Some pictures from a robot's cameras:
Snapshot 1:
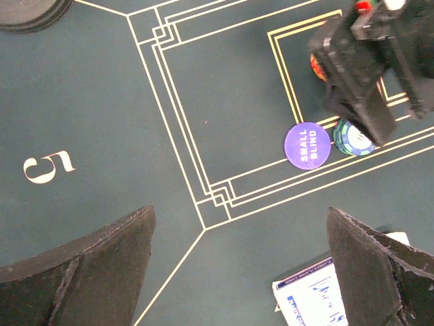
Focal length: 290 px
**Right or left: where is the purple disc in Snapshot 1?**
Right.

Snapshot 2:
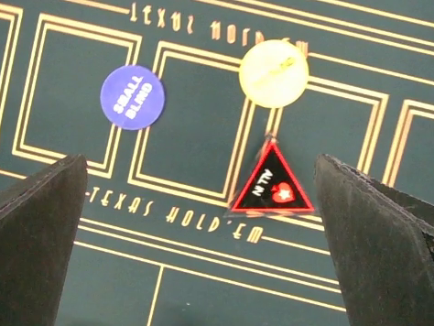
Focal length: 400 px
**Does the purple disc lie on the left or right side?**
Left.

